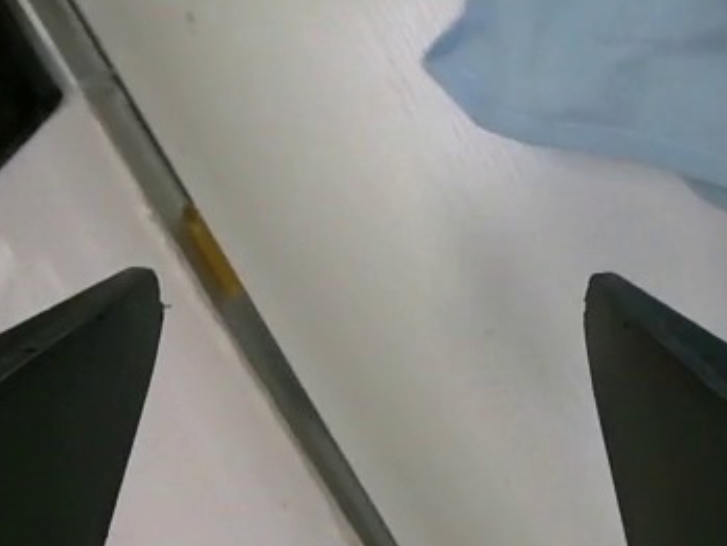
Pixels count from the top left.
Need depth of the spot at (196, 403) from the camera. Estimated at 0.361 m.
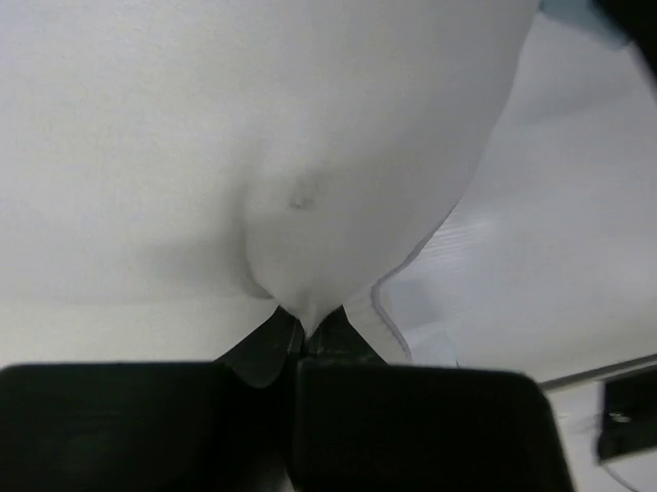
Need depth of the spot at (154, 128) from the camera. Estimated at 0.261 m.
